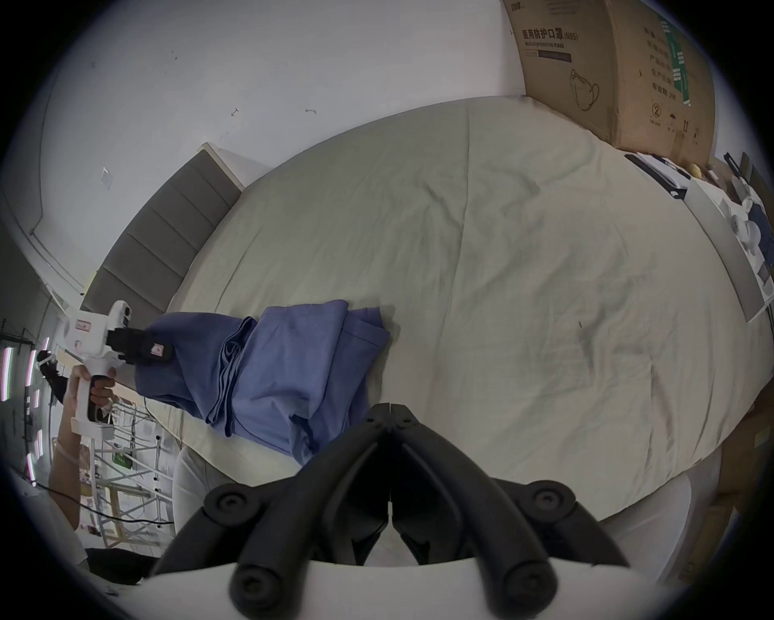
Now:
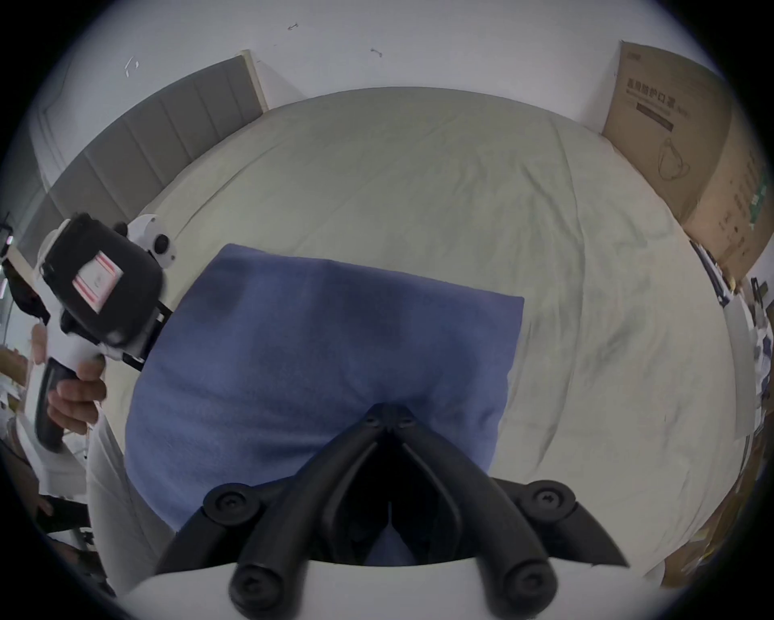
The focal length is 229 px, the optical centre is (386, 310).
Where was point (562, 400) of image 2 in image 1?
[443, 332]
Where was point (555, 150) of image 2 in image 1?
[461, 145]
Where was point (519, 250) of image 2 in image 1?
[411, 252]
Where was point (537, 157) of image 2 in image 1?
[441, 163]
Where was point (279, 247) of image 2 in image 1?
[283, 298]
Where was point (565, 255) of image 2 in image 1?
[447, 240]
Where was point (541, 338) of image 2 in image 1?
[423, 301]
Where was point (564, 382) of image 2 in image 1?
[443, 321]
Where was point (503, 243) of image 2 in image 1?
[401, 252]
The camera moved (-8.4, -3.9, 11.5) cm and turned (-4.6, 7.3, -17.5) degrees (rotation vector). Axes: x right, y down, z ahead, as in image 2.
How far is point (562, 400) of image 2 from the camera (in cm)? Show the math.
In image 1: (443, 332)
Lens distortion: too large to triangulate
Estimated depth ≈ 10.3 cm
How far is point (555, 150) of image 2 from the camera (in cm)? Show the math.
In image 1: (461, 145)
Lens distortion: too large to triangulate
Estimated depth ≈ 26.0 cm
